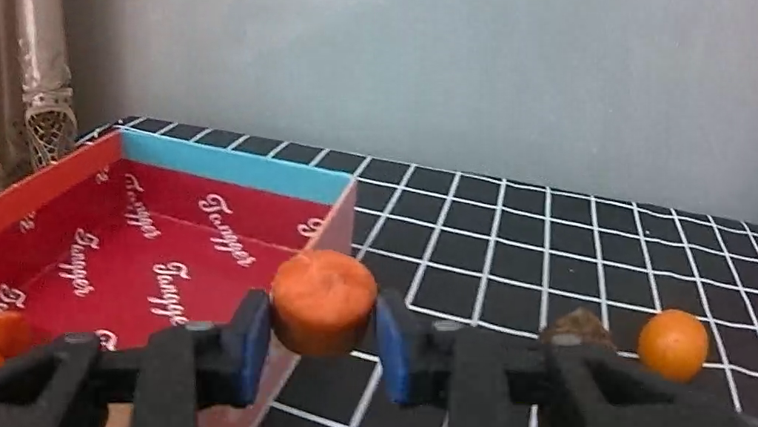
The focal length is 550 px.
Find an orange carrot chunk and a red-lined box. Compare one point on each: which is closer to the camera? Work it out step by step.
Orange carrot chunk: pixel (323, 310), depth ≈ 11.5 cm
Red-lined box: pixel (101, 180), depth ≈ 34.8 cm
Compare the depths: 11.5 < 34.8
Closer: orange carrot chunk
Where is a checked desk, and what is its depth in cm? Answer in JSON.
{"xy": [559, 232], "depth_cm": 38.1}
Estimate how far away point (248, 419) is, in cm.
21.1
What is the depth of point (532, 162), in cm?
48.1
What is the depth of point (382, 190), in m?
0.434
